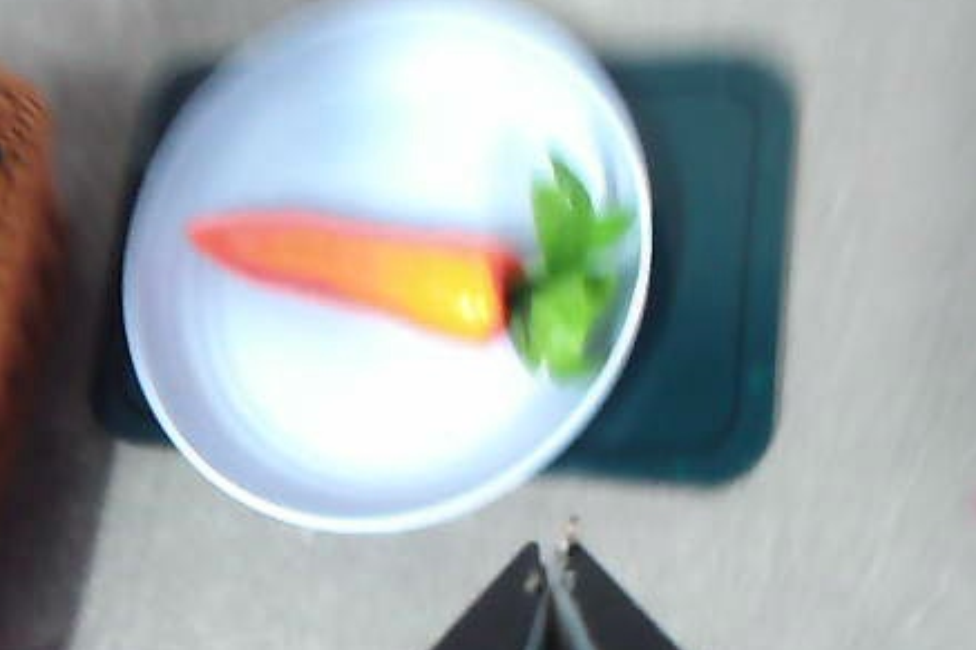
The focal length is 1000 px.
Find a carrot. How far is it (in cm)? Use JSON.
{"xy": [447, 282], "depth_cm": 33.4}
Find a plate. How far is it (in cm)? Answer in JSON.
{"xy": [407, 103], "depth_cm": 38.9}
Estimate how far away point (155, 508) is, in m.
0.393
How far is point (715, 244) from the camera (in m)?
0.366
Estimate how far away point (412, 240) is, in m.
0.342
